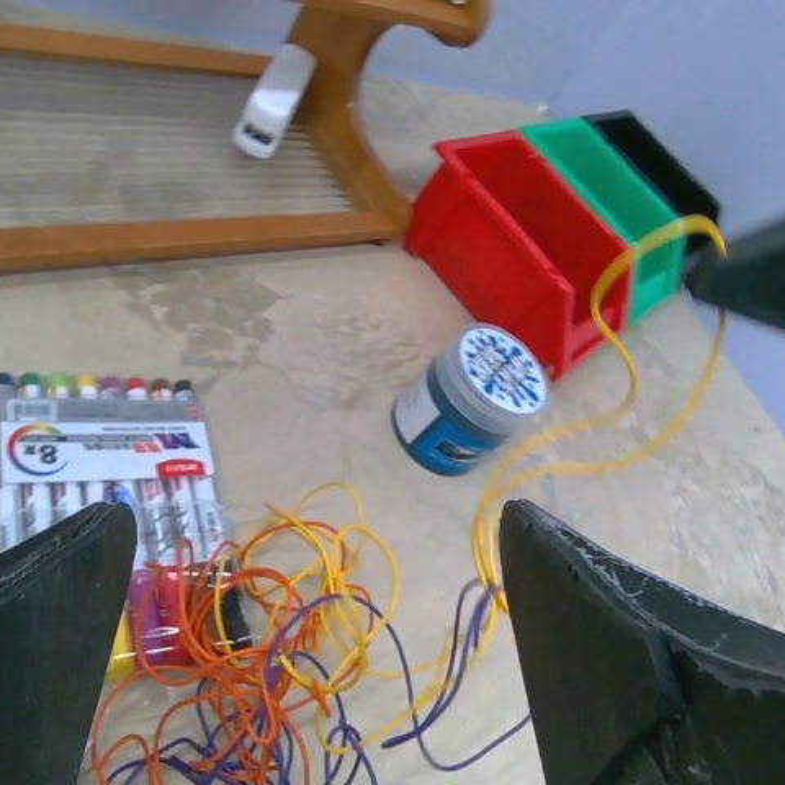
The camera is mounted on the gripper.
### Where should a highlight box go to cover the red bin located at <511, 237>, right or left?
Right.

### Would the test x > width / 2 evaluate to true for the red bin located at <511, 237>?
Yes.

